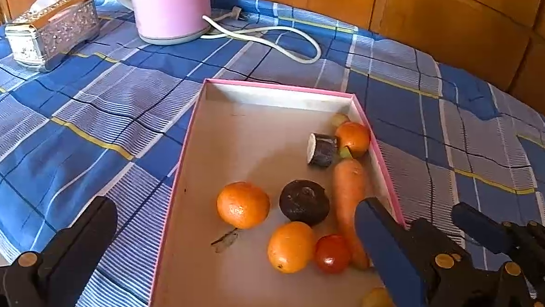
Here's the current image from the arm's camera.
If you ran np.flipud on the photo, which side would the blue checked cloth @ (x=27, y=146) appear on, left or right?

left

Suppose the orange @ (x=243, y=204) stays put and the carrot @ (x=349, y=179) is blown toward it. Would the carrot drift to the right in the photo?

no

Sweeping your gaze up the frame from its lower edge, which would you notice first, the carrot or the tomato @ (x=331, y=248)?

the tomato

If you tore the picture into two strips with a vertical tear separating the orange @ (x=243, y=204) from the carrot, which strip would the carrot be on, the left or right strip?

right

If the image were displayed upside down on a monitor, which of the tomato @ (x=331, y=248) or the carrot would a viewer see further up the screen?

the tomato

